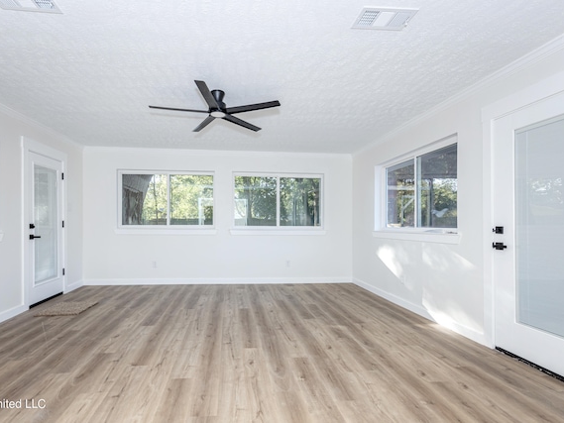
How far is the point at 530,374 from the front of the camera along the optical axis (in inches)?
94.0

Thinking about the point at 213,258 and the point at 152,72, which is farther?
the point at 213,258

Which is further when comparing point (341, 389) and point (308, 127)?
point (308, 127)

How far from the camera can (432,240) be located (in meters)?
3.72

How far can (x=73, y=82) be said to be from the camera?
116 inches

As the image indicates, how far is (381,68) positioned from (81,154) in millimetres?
5159

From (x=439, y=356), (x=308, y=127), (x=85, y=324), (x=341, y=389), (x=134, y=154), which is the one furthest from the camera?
(x=134, y=154)

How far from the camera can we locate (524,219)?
2.63m

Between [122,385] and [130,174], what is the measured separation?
4.36m

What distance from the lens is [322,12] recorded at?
201 centimetres

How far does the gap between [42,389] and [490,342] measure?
3595 mm

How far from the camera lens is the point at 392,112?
12.6 feet

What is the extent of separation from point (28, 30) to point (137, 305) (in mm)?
3278

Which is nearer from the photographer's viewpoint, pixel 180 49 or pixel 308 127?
pixel 180 49

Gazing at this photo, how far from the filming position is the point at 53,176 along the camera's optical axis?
469 cm

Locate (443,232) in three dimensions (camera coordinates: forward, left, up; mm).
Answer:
(3671, -1852, -239)

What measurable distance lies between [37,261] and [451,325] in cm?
526

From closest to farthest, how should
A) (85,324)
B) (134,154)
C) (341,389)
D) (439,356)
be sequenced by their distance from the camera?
(341,389), (439,356), (85,324), (134,154)

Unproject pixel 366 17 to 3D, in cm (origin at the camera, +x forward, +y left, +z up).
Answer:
(205, -54, 125)

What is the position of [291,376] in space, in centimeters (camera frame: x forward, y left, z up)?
(233, -7, -121)

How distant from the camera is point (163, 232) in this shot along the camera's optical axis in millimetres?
5671

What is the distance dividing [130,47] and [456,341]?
3816 millimetres

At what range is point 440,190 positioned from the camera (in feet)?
12.5
